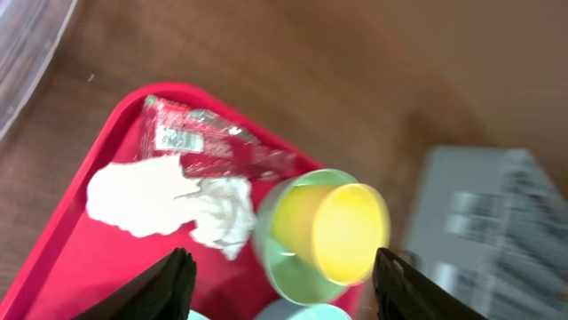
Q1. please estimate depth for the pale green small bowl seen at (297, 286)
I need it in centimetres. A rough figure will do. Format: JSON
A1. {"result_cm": 25}

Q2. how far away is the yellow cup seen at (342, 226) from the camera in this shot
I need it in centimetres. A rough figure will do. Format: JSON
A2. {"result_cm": 23}

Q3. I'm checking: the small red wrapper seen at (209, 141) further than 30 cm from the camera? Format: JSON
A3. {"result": false}

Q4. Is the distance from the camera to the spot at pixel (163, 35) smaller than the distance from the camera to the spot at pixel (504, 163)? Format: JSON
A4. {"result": true}

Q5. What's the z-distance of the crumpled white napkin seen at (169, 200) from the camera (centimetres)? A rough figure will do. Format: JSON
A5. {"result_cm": 20}

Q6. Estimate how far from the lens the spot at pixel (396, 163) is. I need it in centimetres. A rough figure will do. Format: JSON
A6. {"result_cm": 38}

